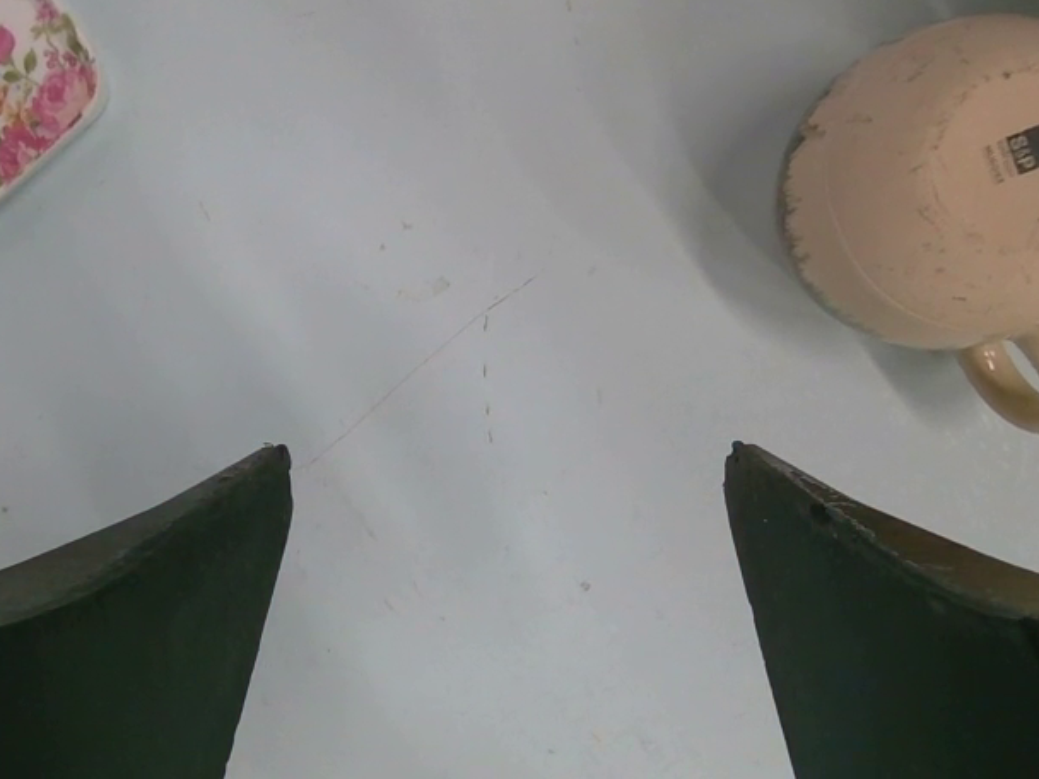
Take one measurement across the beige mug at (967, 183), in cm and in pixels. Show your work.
Physical span ≈ 9.5 cm
Edge pixels: (925, 348), (1011, 16)
Apparent span = √((1011 − 925)² + (348 − 16)²) = 343 px
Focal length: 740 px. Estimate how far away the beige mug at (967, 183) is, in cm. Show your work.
Depth = focal length × physical span / apparent span = 740 × 9.5 / 343 = 20.5 cm
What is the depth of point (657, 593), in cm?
29.9
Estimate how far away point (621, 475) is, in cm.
29.7
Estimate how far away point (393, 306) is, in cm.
30.2
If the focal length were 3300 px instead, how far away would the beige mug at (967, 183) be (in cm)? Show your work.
Depth = focal length × physical span / apparent span = 3300 × 9.5 / 343 = 91.4 cm
